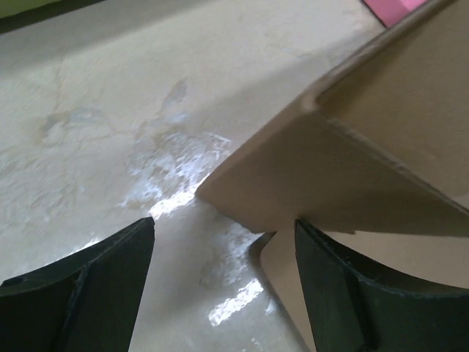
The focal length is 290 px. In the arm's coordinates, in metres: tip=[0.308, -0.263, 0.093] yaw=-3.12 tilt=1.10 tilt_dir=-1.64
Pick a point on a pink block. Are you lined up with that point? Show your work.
Pink block: at (388, 15)
Where the gripper would land if it went straight down: (208, 234)
Error right in the picture ≈ 0.182 m
Error up in the picture ≈ 0.230 m
Picture right, in the arm's axes = (cos(yaw), sin(yaw)) = (cos(-3.12), sin(-3.12)) = (-1.000, -0.022)
Picture up, in the arm's axes = (-sin(yaw), cos(yaw)) = (0.022, -1.000)
Move = error right * picture right + error up * picture up = 0.182 * (-1.000, -0.022) + 0.230 * (0.022, -1.000) = (-0.177, -0.234) m
Goal = tip + move = (0.308, -0.263) + (-0.177, -0.234) = (0.131, -0.497) m
Length of the move = sqrt((-0.177)^2 + (-0.234)^2) = 0.293 m
Lined up (within 0.02 m)? 0.293 >= 0.02, so no
